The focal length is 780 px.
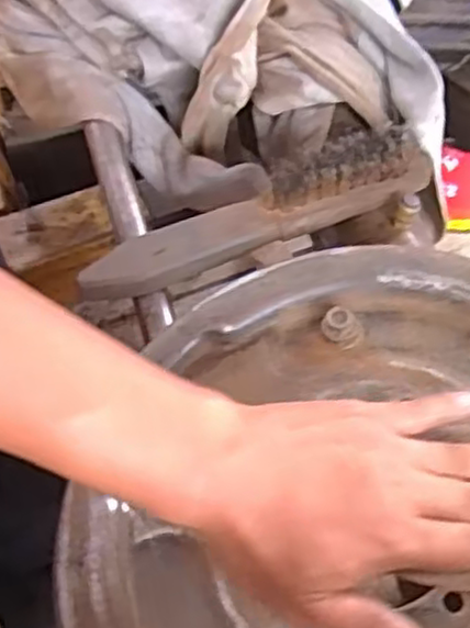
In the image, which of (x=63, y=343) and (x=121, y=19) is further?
(x=121, y=19)

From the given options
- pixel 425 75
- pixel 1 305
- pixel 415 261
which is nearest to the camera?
pixel 1 305

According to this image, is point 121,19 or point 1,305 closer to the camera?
point 1,305

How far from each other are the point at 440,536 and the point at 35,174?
0.606m

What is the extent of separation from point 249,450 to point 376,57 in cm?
34.4

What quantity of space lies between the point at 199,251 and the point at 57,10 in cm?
22.7

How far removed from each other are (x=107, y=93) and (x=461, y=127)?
0.366 meters

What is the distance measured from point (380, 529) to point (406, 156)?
9.92 inches

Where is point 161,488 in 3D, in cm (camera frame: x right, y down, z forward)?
(-2.8, 7.0, 32.0)

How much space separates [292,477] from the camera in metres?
0.324

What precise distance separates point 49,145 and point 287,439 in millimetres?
566

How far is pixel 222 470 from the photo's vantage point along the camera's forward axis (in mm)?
321

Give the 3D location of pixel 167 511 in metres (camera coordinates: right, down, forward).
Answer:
(-0.026, 0.080, 0.323)

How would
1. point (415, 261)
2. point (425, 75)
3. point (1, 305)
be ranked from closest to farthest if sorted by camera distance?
point (1, 305) < point (415, 261) < point (425, 75)

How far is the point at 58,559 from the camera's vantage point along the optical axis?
15.22 inches

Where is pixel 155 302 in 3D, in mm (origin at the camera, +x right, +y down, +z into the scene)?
(-46, -7, 477)

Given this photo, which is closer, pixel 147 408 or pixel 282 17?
pixel 147 408

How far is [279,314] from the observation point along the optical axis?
444 mm

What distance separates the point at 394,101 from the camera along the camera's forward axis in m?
0.544

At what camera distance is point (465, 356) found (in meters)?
0.411

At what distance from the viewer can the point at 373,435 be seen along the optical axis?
0.345 m

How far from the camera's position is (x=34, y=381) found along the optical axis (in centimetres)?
31.3

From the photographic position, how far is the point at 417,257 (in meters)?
0.433
